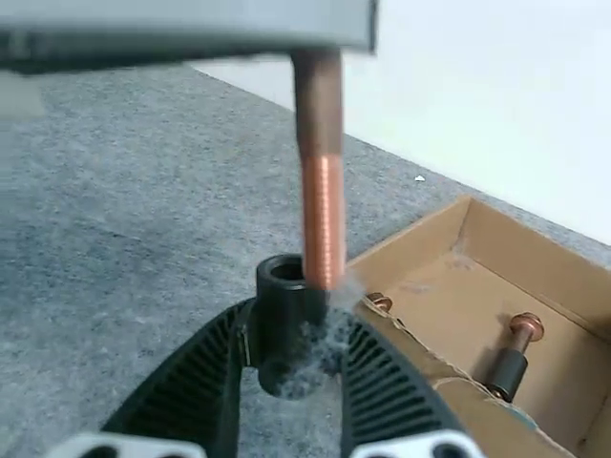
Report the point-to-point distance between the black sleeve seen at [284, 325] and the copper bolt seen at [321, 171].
The distance is about 4.0 cm.
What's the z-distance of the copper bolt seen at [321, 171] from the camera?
Approximately 9.7 cm.
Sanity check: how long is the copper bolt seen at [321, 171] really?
Roughly 5.5 cm.
